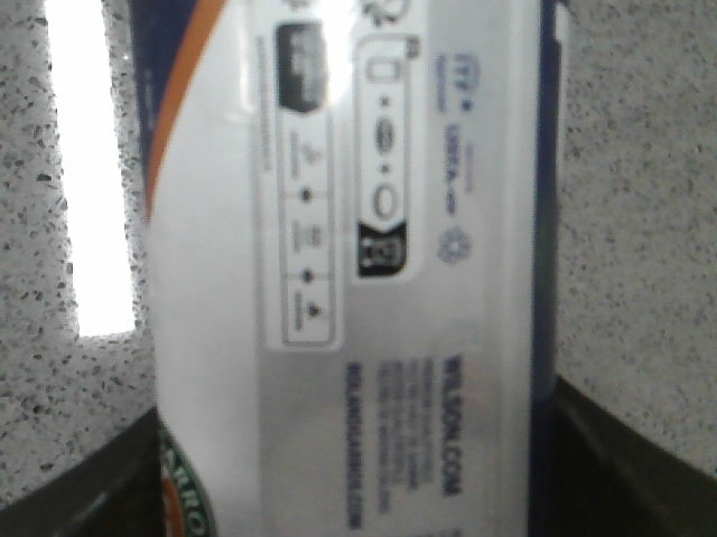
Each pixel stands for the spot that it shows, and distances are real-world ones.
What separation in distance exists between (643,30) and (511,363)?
19.0 centimetres

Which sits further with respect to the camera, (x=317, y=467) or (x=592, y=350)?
(x=592, y=350)

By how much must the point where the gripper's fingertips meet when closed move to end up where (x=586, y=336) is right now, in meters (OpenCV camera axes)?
(0.083, -0.002, 0.090)

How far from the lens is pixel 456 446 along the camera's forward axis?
0.072 meters

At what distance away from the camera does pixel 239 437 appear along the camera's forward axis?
0.229 feet

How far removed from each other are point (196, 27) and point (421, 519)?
0.219 ft

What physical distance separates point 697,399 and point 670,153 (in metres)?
0.097

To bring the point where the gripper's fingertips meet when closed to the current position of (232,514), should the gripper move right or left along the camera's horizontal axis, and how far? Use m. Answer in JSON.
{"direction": "left", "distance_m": 0.019}

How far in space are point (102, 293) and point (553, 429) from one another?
136mm

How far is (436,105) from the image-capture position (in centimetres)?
6.6

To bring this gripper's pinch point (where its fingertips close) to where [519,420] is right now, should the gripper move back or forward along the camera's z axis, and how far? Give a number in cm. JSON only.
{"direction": "back", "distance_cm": 4.1}

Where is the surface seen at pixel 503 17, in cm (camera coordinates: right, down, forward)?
(1.8, -2.9, 6.7)

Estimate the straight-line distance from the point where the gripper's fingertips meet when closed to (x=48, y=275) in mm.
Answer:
108

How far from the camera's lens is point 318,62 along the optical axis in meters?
0.064

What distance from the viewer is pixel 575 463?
78 mm

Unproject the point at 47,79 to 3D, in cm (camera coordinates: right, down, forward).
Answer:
(-9.0, -5.2, 16.3)

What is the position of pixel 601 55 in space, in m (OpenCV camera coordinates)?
(0.091, -0.074, 0.205)

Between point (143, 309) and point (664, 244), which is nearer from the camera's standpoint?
point (143, 309)

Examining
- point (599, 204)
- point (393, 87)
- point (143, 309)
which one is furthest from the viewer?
point (599, 204)

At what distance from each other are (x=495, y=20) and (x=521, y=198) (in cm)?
2.2

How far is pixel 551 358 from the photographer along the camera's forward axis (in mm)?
79

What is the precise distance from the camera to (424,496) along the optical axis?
72 millimetres

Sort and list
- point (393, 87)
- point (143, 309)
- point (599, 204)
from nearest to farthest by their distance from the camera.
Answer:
point (393, 87)
point (143, 309)
point (599, 204)

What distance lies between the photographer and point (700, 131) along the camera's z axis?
0.216m

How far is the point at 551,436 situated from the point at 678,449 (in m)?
0.172

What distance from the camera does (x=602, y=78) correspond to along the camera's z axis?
0.675 feet

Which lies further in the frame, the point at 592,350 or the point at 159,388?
the point at 592,350
